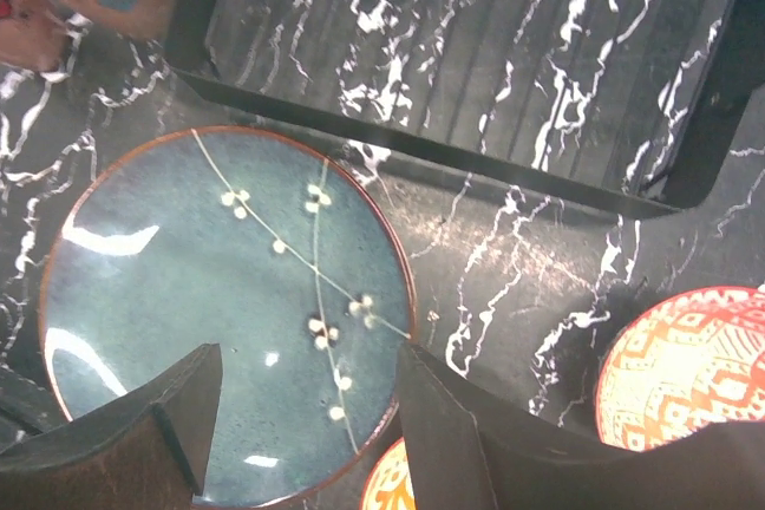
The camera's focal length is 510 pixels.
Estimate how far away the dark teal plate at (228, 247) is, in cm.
28.4
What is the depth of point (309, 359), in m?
0.29
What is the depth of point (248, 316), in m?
0.30
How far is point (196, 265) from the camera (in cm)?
30.0
